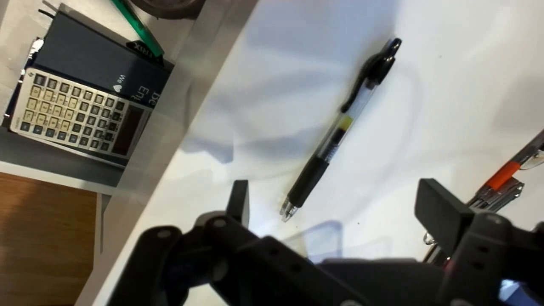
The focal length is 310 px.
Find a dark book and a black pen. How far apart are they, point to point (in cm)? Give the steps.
Dark book: at (100, 63), depth: about 32.7 cm
Black pen: at (311, 176), depth: about 21.5 cm
Gap across the image: about 23.6 cm
Depth gap = 32.7 - 21.5 = 11.2 cm
Distance = sqrt(gap across the image^2 + depth gap^2) = sqrt(23.6^2 + 11.2^2) = 26.1 cm
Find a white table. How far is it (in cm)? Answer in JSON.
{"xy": [459, 98], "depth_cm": 25.7}
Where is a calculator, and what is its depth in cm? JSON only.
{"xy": [76, 112], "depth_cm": 32.9}
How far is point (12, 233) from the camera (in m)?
0.882
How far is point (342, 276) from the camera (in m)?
0.089
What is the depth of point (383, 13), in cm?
18.5
